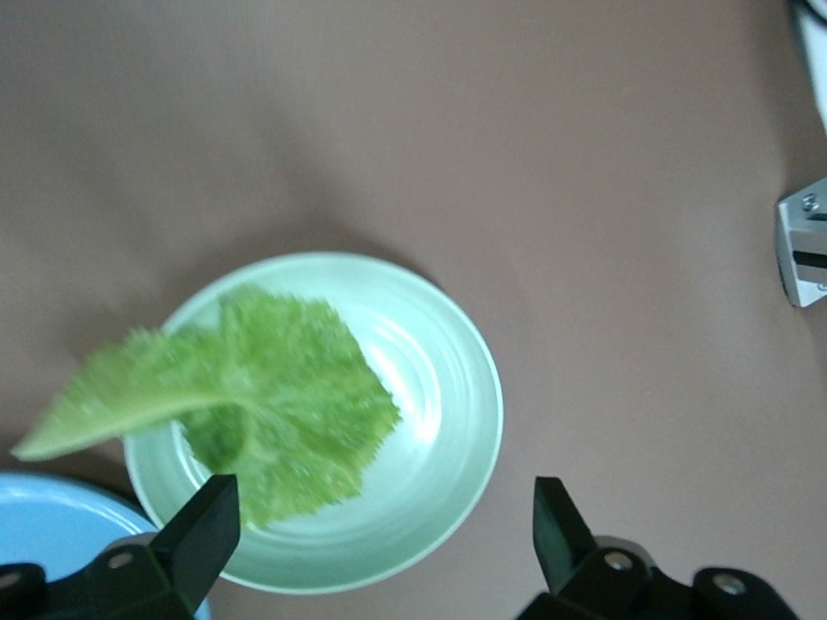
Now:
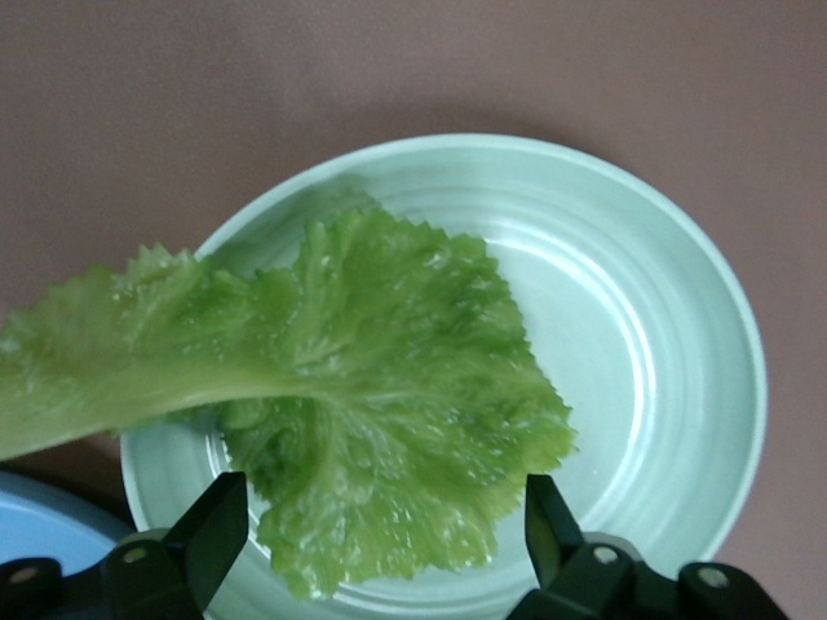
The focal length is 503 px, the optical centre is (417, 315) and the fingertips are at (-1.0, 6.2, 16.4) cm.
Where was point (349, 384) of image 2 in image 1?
[258, 394]
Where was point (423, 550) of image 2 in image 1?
[318, 493]
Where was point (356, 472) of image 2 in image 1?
[268, 445]
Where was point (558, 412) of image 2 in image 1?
[386, 397]
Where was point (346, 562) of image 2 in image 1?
[271, 508]
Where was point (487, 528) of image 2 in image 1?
[355, 474]
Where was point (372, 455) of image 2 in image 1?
[276, 434]
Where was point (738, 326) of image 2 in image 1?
[482, 355]
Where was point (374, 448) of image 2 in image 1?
[277, 430]
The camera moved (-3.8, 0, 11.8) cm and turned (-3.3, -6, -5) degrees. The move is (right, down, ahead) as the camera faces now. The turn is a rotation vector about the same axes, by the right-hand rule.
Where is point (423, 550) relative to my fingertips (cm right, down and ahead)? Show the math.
Match in image 1: (318, 493)
Lens distortion: small
Corrected for the turn = (318, 493) rotated by (3.3, 6, 5) degrees = (360, 452)
Parallax in y = 452 - 550 = -98 px
Pixels from centre = 452 - 315 = 137 px
Depth = (focal length × move down - pixels from centre × move ahead) / parallax = (503 × 0 - 137 × 11.8) / (-98) = (0 - 1616.6) / (-98) = -1616.6 / (-98) = 16.5 cm
Right of the camera = (x - centre x) × depth / focal length = (423 - 417) × 16.5 / 503 = 0.2 cm
Down from the camera = (y - centre y) × depth / focal length = (550 - 315) × 16.5 / 503 = 7.7 cm
From the fingertips = (right, down, depth) - fingertips = (0.2, 7.7, 16.5) - (-1.0, 6.2, 16.4) = (1.2, 1.5, 0.1) cm
Between the fingers? maybe
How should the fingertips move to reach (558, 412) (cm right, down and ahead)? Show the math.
Match in image 1: (386, 397)
Lens distortion: small
Corrected for the turn = (386, 397) rotated by (3.3, 6, 5) degrees = (433, 367)
Parallax in x = 433 - 558 = -125 px
Pixels from centre = 433 - 417 = 16 px
Depth = (focal length × move right - pixels from centre × move ahead) / parallax = (503 × (-3.8) - 16 × 11.8) / (-125) = (-1911.4 - 188.8) / (-125) = -2100.2 / (-125) = 16.8 cm
Right of the camera = (x - centre x) × depth / focal length = (558 - 417) × 16.8 / 503 = 4.7 cm
Down from the camera = (y - centre y) × depth / focal length = (412 - 315) × 16.8 / 503 = 3.2 cm
From the fingertips = (right, down, depth) - fingertips = (4.7, 3.2, 16.8) - (-1.0, 6.2, 16.4) = (5.7, -3.0, 0.4) cm
Between the fingers? no
